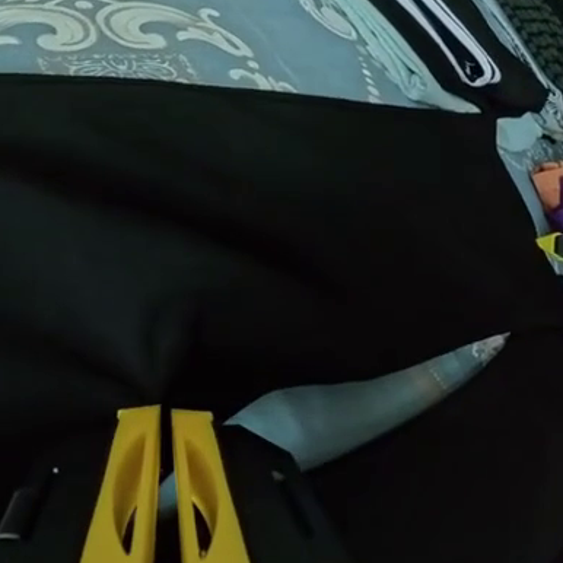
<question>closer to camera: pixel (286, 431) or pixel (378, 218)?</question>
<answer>pixel (286, 431)</answer>
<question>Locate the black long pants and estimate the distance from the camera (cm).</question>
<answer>(44, 270), 22.1 centimetres</answer>
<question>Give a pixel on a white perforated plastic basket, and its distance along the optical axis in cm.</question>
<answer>Not in view</answer>
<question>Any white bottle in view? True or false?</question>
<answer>False</answer>
